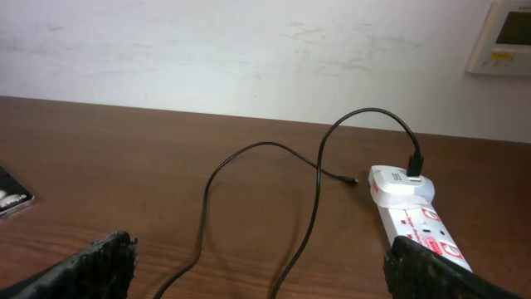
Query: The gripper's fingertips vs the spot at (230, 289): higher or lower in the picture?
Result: higher
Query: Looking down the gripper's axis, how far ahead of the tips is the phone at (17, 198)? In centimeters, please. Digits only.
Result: 21.7
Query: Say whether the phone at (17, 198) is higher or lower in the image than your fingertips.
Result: higher
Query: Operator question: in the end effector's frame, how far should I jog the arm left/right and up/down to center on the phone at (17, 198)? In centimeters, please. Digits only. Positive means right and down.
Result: -32.4, 13.4
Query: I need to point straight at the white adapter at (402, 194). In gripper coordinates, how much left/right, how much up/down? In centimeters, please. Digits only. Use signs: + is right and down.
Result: 17.0, 11.7
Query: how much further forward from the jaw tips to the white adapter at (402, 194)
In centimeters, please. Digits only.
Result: 20.6
